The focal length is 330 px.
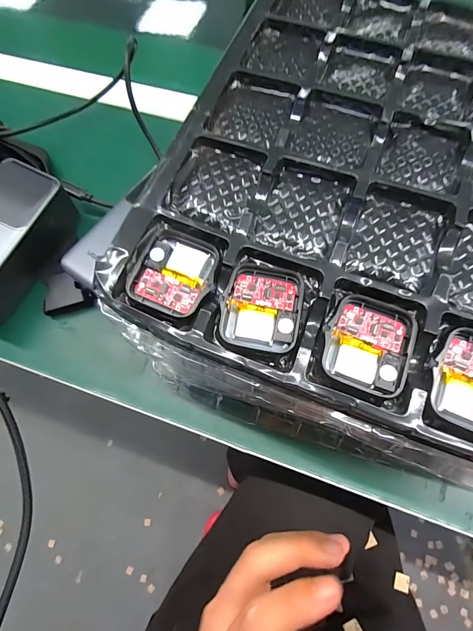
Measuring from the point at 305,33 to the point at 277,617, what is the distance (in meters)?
0.342

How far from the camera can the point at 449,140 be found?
0.191m

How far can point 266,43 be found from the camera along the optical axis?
22.9 centimetres

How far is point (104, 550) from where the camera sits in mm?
800

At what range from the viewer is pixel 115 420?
0.875 meters

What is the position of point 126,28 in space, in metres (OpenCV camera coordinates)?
(-0.367, -0.958, 1.115)

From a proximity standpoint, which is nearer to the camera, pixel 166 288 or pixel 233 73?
pixel 166 288

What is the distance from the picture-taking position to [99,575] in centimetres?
78.6

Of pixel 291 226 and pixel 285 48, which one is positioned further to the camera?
pixel 285 48

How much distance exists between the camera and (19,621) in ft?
2.402

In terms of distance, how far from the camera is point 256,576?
0.575 ft

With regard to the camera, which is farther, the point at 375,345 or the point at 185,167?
the point at 185,167

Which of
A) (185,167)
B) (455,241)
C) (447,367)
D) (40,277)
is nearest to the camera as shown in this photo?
(447,367)

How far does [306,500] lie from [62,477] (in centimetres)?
70.8

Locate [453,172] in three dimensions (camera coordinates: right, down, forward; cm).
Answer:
(12.0, -7.9, 18.3)

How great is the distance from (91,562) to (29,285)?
812 mm

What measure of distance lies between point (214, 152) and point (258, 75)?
0.065 m

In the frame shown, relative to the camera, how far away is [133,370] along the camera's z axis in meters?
0.272

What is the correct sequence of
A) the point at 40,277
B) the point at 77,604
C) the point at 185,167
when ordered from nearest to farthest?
the point at 185,167
the point at 40,277
the point at 77,604

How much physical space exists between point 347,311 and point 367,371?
0.029 m

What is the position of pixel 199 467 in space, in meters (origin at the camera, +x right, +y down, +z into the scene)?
(-0.099, 0.408, 0.888)

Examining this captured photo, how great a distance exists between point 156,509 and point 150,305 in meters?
0.858

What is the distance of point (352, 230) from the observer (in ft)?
0.574
